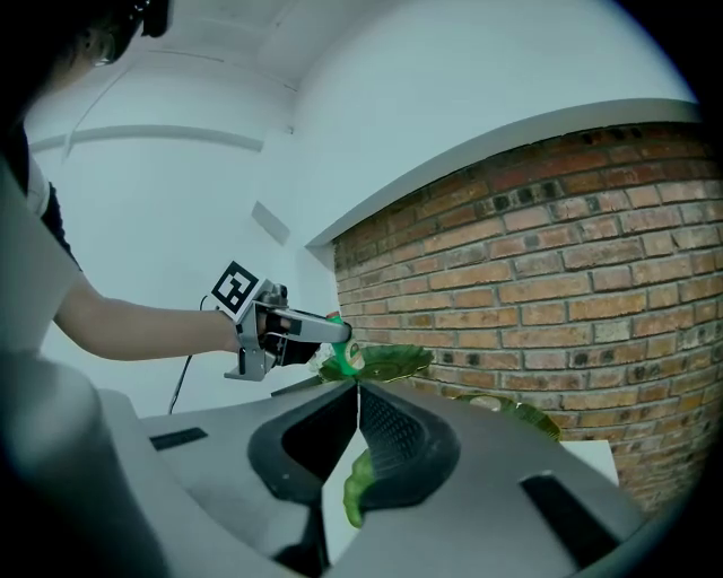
distance to the point at 451,381 minus distance to the point at 511,250 - 12.5 cm.
the point at 435,182 distance to camera - 46.4 cm.
proximity winner the point at 263,158 vs the point at 249,322 - The point at 249,322.
